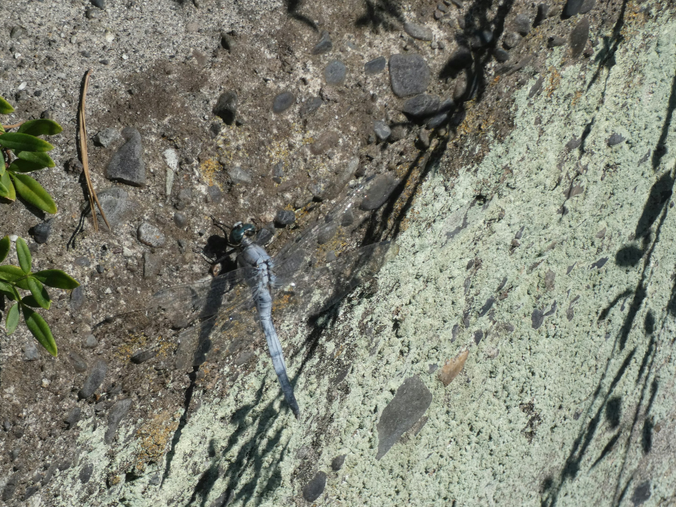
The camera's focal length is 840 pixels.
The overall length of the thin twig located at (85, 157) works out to 3.9 cm.
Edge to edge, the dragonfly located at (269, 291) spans 6.4 cm.
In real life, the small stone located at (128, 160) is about 1.4 cm long.
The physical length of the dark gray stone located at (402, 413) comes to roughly 2.6 cm.
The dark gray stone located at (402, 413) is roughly 1.0 cm across.
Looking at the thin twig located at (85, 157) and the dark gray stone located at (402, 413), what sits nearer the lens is the thin twig.
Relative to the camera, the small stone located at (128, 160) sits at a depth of 21.0 cm.
